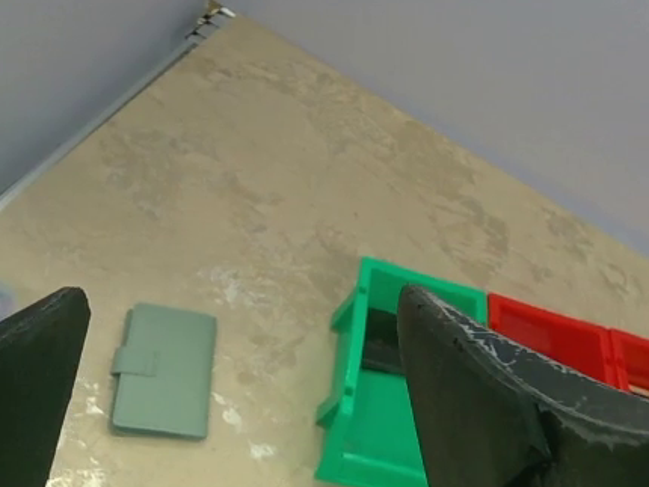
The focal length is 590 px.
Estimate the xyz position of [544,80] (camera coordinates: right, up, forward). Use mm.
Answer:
(239, 179, 651)

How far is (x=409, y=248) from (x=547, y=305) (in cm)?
16.2

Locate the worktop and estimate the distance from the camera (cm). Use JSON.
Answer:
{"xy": [281, 181], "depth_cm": 64.3}

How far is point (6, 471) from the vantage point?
100 millimetres

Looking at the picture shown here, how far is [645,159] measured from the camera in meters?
0.663

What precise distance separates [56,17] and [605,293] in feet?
2.131

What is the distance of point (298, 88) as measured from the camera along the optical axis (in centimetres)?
72.3

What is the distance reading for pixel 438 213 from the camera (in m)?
0.686

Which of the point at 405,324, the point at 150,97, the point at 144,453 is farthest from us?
the point at 150,97

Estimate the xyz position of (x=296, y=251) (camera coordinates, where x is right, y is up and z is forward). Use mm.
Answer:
(-29, -7, 603)

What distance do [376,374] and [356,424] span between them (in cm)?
5.1

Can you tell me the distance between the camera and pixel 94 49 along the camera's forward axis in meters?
0.580

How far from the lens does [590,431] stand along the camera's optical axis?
0.066m

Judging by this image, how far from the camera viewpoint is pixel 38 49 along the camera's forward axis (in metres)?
0.498

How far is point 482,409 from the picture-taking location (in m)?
0.097

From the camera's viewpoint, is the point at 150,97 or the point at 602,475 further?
the point at 150,97

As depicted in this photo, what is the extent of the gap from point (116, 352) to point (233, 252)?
0.154 meters

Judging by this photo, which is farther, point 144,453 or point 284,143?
point 284,143

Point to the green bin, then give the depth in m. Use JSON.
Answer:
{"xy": [379, 437], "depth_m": 0.530}

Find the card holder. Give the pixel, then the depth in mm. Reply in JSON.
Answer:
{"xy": [165, 371], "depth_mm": 487}
